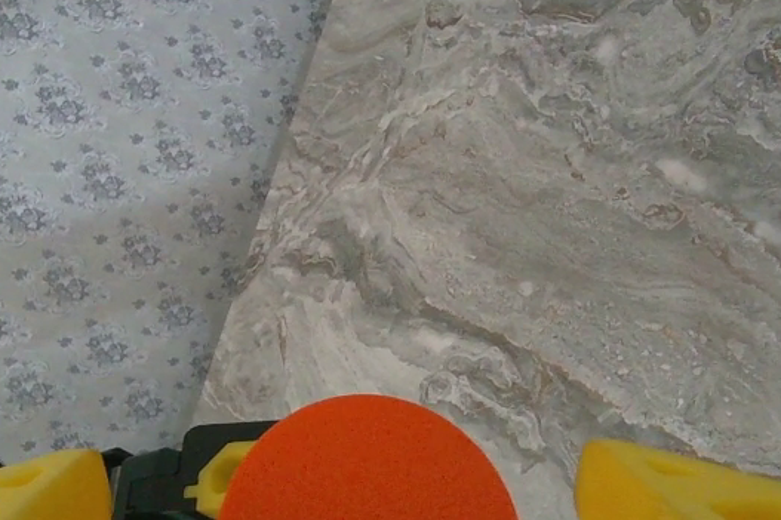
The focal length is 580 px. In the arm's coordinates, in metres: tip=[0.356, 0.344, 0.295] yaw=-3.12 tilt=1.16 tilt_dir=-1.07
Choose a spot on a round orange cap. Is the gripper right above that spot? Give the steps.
Round orange cap: at (368, 505)
Spot straight below the gripper: (364, 475)
Offset right in the image: about -0.001 m
Offset up in the image: about -0.005 m
Image right, in the arm's axes = (cos(yaw), sin(yaw)) = (cos(-3.12), sin(-3.12)) = (-1.000, -0.022)
Image up, in the arm's axes = (-sin(yaw), cos(yaw)) = (0.022, -1.000)
Move = offset right * image right + offset up * image up = -0.001 * (-1.000, -0.022) + (-0.005) * (0.022, -1.000) = (0.001, 0.005) m
Target = tip + move = (0.356, 0.344) + (0.001, 0.005) = (0.357, 0.349) m
Length of the move = sqrt(0.001^2 + 0.005^2) = 0.005 m
Lined up (within 0.02 m)? 0.005 < 0.02, so yes
